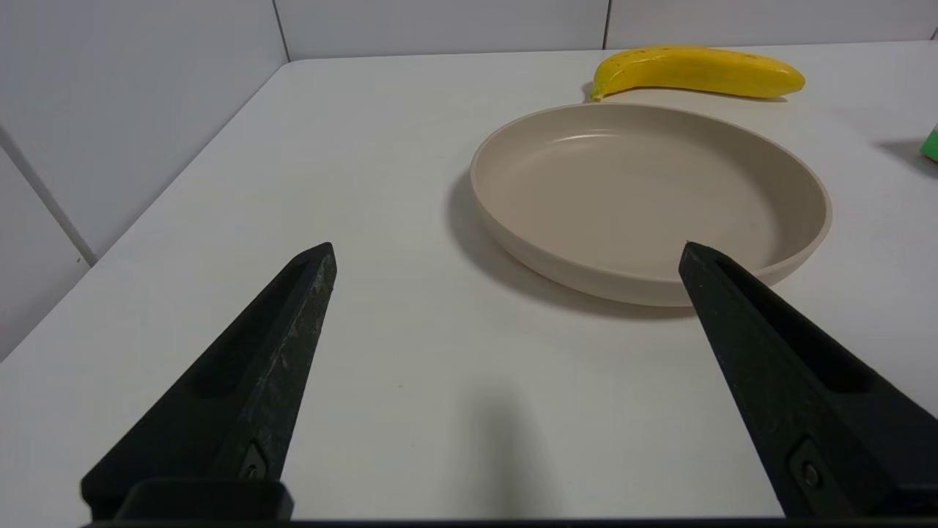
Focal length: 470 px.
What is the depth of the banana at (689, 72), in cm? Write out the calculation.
True span ~ 18.4 cm
Edges: (595, 73), (800, 72)
Span in the image = sqrt((800 - 595)**2 + (73 - 72)**2) = 205 px
Distance from the camera = focal length * true span / span in the image = 470 * 18.4 / 205 = 42.2 cm
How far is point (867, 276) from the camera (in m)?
0.267
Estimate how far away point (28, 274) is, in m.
0.267
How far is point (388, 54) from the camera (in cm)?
60.0
